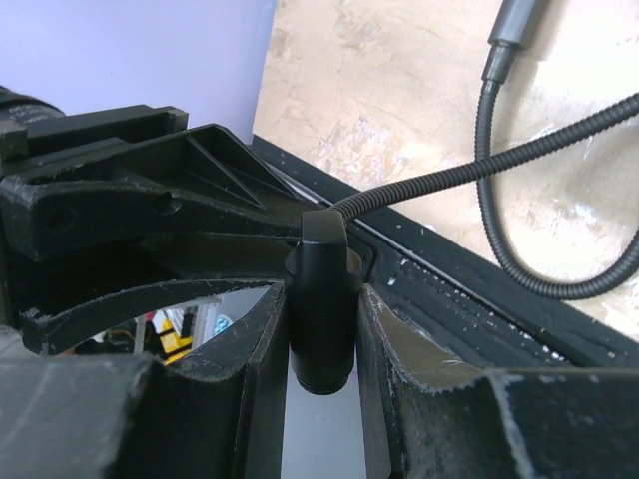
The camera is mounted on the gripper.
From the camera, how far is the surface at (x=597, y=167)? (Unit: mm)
293 mm.
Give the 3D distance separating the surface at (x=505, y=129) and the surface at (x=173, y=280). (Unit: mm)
312 mm.
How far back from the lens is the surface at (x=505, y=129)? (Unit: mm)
345 mm.
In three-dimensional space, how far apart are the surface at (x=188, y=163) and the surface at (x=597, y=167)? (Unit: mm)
292 mm.
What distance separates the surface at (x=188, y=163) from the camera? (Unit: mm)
171 mm.
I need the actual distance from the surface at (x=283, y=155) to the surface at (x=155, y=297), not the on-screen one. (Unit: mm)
487 mm.
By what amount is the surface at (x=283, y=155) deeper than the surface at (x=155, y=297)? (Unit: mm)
459 mm.
